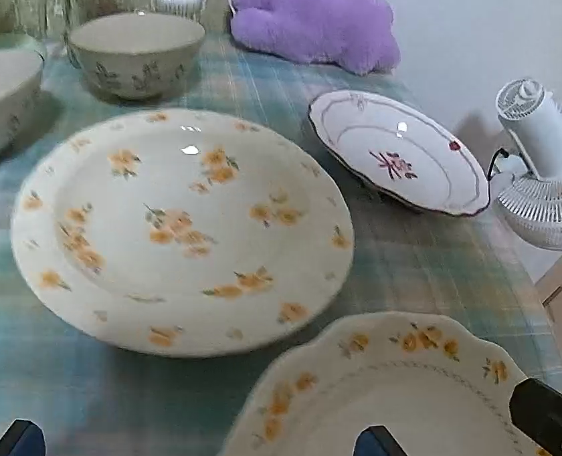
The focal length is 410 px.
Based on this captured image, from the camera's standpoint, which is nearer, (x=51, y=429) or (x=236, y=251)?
(x=51, y=429)

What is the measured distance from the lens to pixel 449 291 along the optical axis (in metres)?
0.29

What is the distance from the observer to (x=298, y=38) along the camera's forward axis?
0.48 m

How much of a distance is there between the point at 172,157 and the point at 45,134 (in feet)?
0.42

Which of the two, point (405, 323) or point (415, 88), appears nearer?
point (405, 323)

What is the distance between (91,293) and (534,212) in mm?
663

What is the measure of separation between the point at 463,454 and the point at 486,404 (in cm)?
3.4

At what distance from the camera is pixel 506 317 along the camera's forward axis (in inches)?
11.31

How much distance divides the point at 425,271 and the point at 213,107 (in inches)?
9.53

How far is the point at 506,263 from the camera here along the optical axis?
33.3 cm

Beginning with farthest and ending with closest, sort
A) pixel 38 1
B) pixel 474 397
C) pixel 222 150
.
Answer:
pixel 38 1
pixel 222 150
pixel 474 397

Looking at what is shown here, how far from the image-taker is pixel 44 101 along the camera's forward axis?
0.35m

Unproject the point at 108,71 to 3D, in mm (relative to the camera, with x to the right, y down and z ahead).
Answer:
(-136, -139, 310)

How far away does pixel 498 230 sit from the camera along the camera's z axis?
363 millimetres

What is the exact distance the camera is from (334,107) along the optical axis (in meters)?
0.38

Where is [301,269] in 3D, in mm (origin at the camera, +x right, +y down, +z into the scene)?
(11, 22, 227)

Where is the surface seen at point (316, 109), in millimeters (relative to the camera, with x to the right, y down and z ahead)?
(34, -106, 357)

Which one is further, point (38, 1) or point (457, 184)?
point (38, 1)

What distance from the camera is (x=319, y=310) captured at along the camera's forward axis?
0.682ft

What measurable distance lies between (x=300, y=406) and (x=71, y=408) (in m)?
0.11

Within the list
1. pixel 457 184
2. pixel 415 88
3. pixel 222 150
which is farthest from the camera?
pixel 415 88

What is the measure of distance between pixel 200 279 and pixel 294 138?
187mm

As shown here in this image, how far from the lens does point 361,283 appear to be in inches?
10.64
